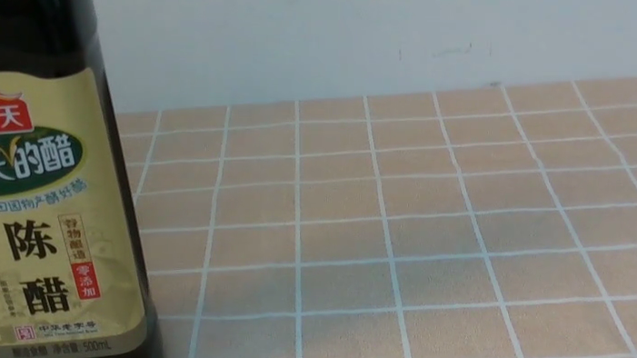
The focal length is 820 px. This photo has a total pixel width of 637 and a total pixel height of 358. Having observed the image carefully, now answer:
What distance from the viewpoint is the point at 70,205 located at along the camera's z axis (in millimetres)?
280

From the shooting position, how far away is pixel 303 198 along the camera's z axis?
0.476 meters

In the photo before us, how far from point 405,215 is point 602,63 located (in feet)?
0.744

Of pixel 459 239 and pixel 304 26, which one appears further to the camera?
pixel 304 26

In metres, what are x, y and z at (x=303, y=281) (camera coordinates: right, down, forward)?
(-0.008, 0.051, 0.405)

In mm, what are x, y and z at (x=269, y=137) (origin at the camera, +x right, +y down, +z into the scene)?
(-32, -27, 544)

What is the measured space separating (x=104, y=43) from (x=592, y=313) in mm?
359

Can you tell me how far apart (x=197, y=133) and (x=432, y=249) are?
203 millimetres

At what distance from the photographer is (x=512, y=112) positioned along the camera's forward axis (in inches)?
22.09

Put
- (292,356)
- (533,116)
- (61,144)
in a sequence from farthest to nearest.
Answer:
(533,116) > (292,356) > (61,144)

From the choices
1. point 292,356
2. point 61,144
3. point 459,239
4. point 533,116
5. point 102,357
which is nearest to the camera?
point 61,144

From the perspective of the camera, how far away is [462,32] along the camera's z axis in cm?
57.4

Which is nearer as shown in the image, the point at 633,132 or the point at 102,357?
the point at 102,357

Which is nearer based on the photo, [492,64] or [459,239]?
[459,239]

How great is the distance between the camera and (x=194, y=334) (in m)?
0.371

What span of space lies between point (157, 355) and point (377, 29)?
30.9 centimetres

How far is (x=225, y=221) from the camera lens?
18.01 inches

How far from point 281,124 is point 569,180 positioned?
190 millimetres

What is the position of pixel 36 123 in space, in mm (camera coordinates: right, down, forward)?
(-91, -18, 263)

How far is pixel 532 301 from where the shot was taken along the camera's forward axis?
15.21 inches

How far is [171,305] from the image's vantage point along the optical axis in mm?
391

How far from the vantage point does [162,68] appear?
22.54 inches

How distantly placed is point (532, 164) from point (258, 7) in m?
0.205
